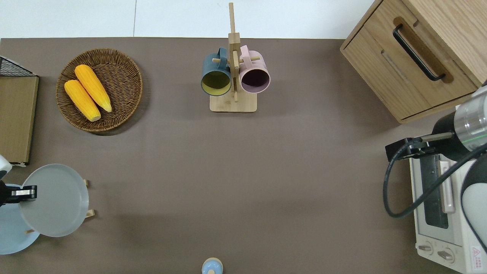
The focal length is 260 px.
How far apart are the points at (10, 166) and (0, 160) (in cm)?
1.6
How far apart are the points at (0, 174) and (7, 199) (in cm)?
9.7
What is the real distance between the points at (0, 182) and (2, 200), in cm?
3.3
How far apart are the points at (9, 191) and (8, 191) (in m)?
0.003
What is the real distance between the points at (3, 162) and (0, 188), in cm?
7.9
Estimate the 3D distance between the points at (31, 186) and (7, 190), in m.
0.040
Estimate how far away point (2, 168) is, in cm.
44.9
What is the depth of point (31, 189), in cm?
54.6
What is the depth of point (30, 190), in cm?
54.5
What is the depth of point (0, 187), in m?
0.495
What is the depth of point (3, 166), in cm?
45.0
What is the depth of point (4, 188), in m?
0.505
